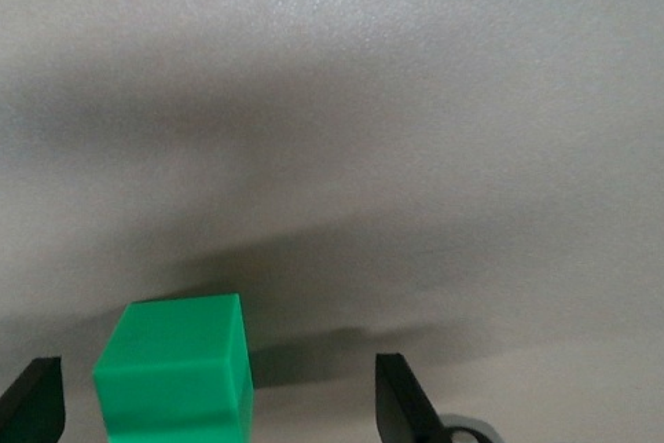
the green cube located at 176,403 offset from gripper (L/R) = Left by 0.9 centimeters
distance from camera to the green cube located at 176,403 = 13.5 centimeters
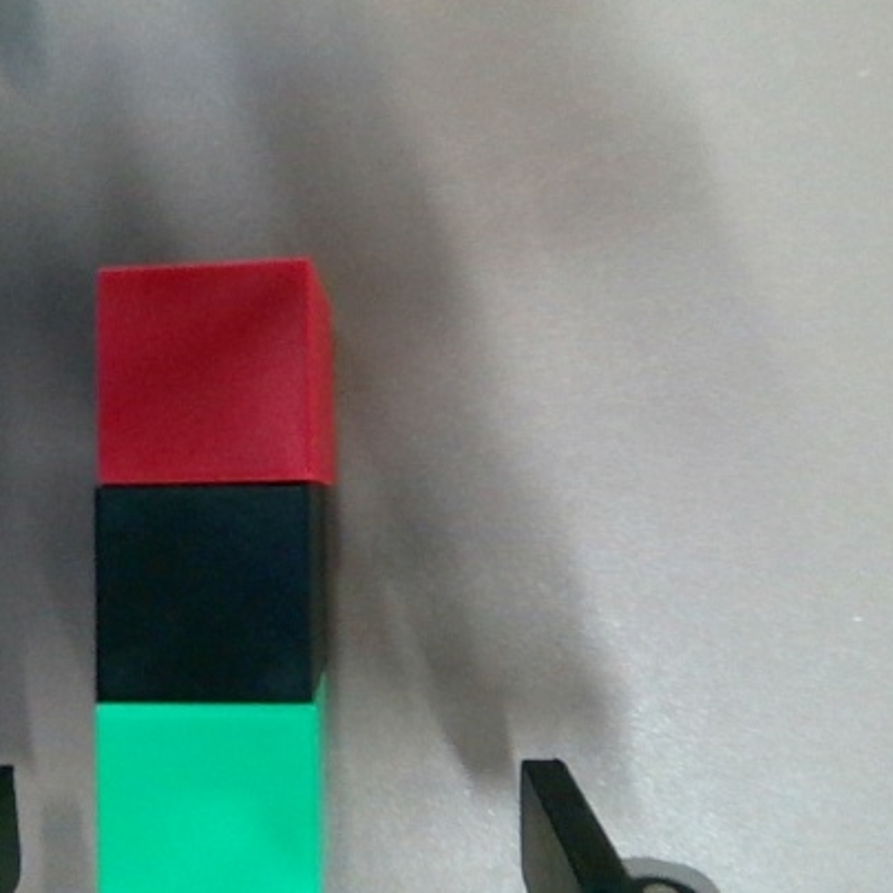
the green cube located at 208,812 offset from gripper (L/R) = Left by 0.7 centimeters
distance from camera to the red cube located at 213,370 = 13.2 centimeters
